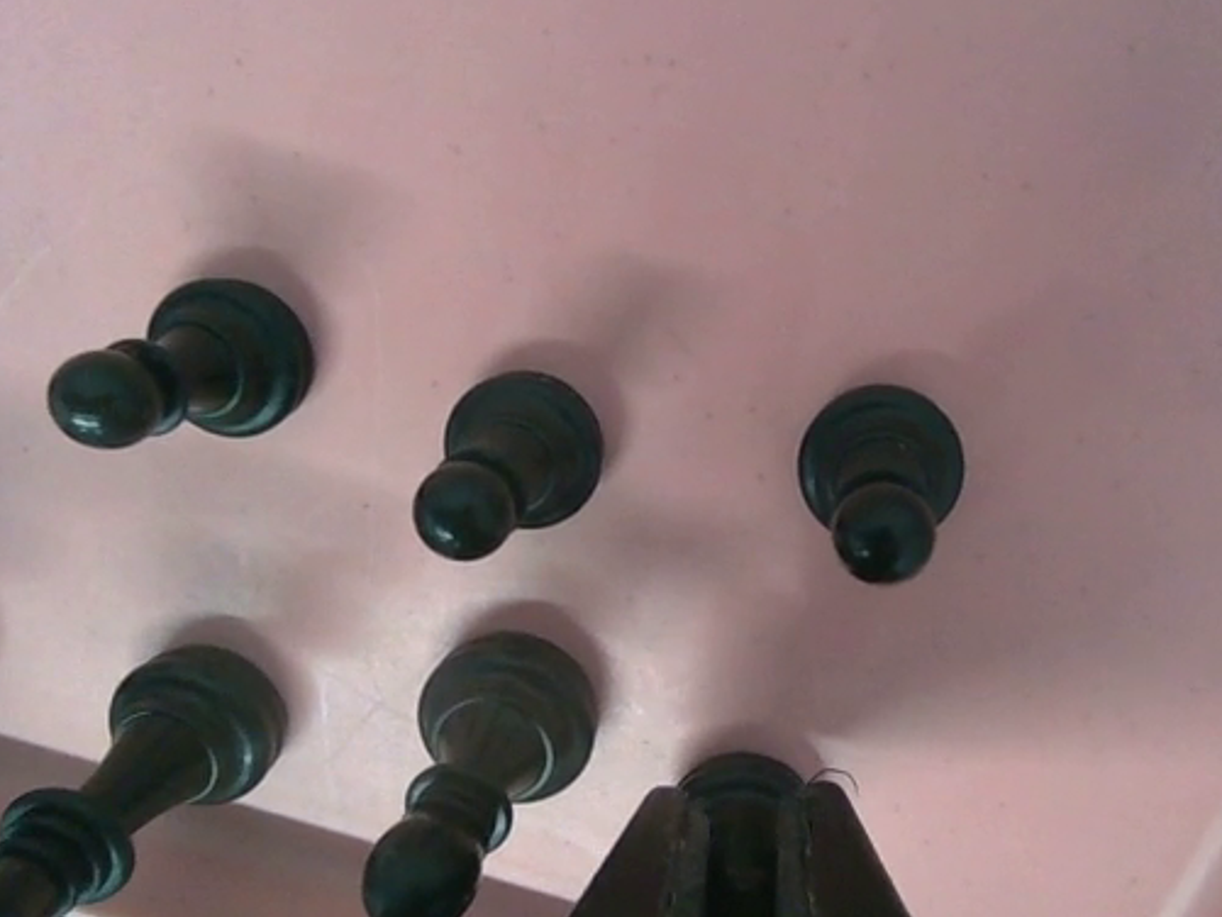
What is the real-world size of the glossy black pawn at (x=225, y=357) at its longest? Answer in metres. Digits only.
0.023
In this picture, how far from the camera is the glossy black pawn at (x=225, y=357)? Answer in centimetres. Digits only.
8.9
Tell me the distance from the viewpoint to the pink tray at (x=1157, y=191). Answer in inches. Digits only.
3.3
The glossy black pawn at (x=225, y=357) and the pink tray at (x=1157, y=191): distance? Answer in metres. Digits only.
0.086
